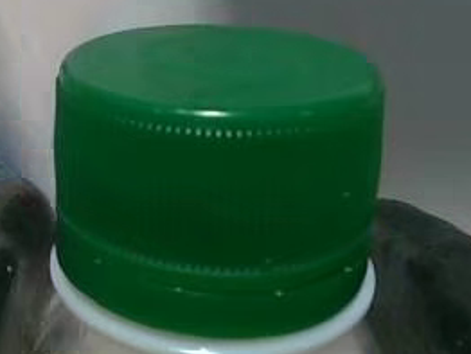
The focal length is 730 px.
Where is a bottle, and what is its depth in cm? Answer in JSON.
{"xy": [238, 329], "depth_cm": 6.7}
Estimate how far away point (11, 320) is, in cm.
6.7
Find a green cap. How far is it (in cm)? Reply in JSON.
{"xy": [218, 148], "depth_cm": 5.9}
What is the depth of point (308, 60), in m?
0.074
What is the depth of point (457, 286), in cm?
6.8
